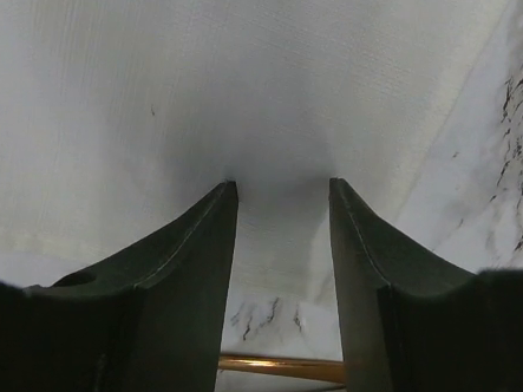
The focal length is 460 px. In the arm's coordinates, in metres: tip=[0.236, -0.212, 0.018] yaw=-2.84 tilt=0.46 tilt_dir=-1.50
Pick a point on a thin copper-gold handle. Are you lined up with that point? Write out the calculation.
Thin copper-gold handle: at (318, 370)
Going straight down, the gripper lands at: (278, 181)
Error right in the image: about 0.015 m
Error up in the image: about -0.097 m
Image right, in the arm's axes = (cos(yaw), sin(yaw)) = (cos(-2.84), sin(-2.84)) = (-0.955, -0.297)
Image up, in the arm's axes = (-sin(yaw), cos(yaw)) = (0.297, -0.955)
Move = error right * image right + error up * image up = 0.015 * (-0.955, -0.297) + (-0.097) * (0.297, -0.955) = (-0.043, 0.088) m
Target = tip + move = (0.236, -0.212) + (-0.043, 0.088) = (0.193, -0.124) m
Distance to move = sqrt((-0.043)^2 + 0.088^2) = 0.098 m
Lined up (within 0.02 m)? 0.098 >= 0.02, so no
